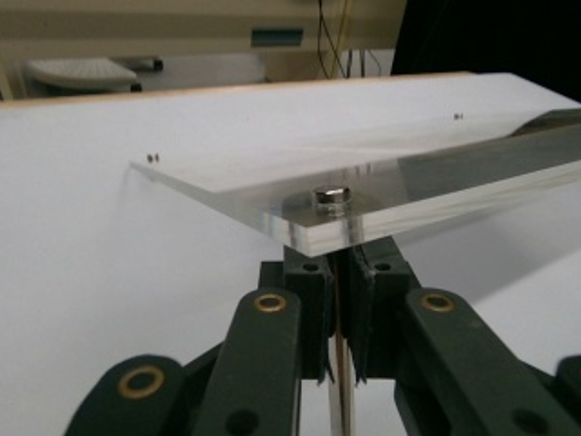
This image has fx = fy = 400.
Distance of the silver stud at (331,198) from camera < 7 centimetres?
No
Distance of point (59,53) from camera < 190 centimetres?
Yes
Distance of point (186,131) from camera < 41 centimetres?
Yes
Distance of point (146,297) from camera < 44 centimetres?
Yes
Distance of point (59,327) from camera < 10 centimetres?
No
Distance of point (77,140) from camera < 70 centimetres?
Yes
